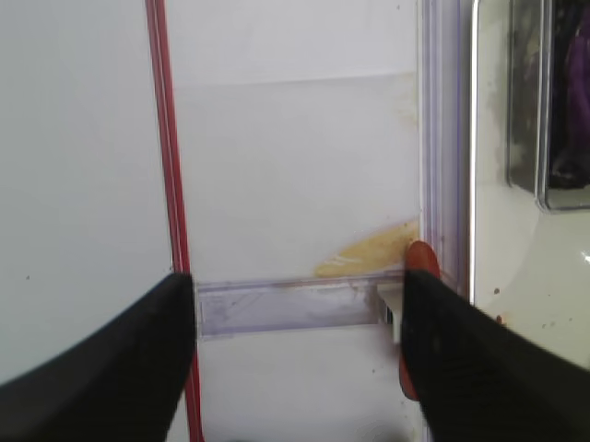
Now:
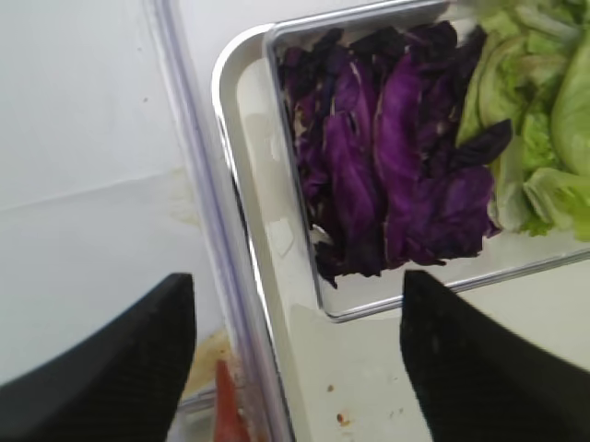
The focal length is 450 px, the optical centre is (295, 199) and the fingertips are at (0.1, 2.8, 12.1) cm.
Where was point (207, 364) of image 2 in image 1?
[397, 247]
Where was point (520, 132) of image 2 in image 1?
out of view
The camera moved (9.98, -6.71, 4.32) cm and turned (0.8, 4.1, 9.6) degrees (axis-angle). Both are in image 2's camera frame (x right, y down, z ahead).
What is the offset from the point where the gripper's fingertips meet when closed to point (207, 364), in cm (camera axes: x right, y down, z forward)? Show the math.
In image 1: (397, 247)
Lens distortion: small
Without the rotation = (397, 247) rotated by (-0.8, -4.1, -9.6) degrees = (371, 238)
Disparity in x = 371 - 207 = 164 px
Pixels from centre = 371 - 295 = 76 px
Depth = (focal length · move right - pixels from centre · move ahead) / disparity = (450 · 9.98 - 76 · 4.32) / 164 = (4491 - 328.32) / 164 = 4162.68 / 164 = 25.4 cm
Right of the camera = (x - centre x) · depth / focal length = (207 - 295) · 25.4 / 450 = -5.0 cm
Down from the camera = (y - centre y) · depth / focal length = (364 - 199) · 25.4 / 450 = 9.3 cm
From the fingertips = (right, down, depth) - fingertips = (-5.0, 9.3, 25.4) - (0.1, 2.8, 12.1) = (-5.1, 6.5, 13.3) cm
Is that point where the fingertips would close? no
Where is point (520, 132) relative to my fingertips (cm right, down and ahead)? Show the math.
In image 1: out of view, so can't triangulate
Depth by eye ≈ 23.7 cm
Right of the camera ≈ 11.7 cm
Down from the camera ≈ -3.5 cm
From the fingertips = (right, down, depth) - fingertips = (11.7, -3.5, 23.7) - (0.1, 2.8, 12.1) = (11.6, -6.3, 11.6) cm
Is that point where the fingertips would close? no
